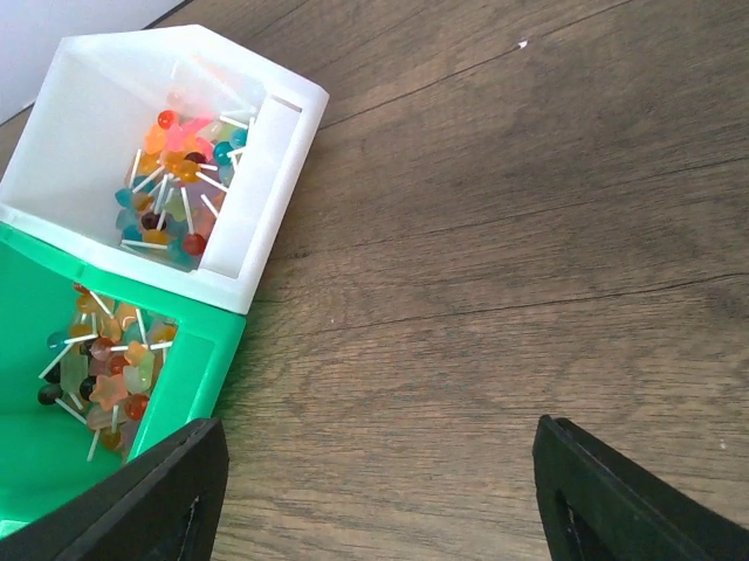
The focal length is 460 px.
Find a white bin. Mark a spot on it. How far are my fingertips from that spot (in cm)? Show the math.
Where the fingertips would meet: at (379, 445), depth ≈ 9.5 cm
White bin: at (108, 87), depth ≈ 28.5 cm
Ahead = object depth - fingertip depth = 28.5 - 9.5 = 19.0 cm
Right of the fingertips ≈ -16.8 cm
Down from the fingertips ≈ -15.6 cm
Distance = √(ahead² + right² + down²) = √(19.0² + (-16.8)² + (-15.6)²) = 29.8 cm
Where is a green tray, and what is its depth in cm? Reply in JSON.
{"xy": [45, 470], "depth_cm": 24.0}
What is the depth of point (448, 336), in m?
0.199
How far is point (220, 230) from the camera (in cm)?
22.1
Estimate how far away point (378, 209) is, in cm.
23.2
